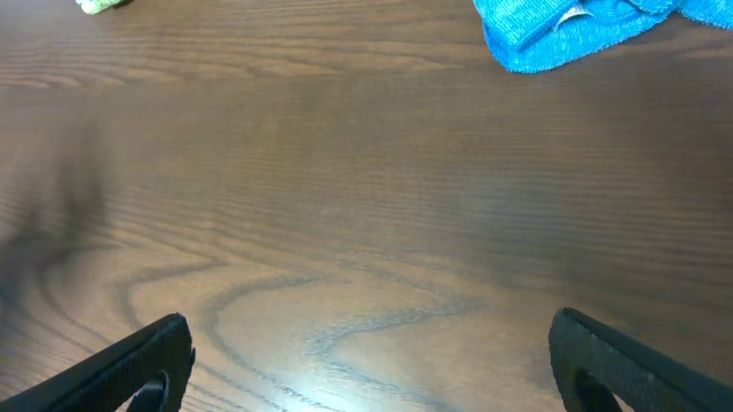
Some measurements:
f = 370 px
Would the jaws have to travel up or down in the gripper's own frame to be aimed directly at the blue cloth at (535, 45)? Up.
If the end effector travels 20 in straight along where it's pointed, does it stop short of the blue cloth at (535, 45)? No.
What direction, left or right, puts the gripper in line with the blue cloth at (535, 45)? Right.
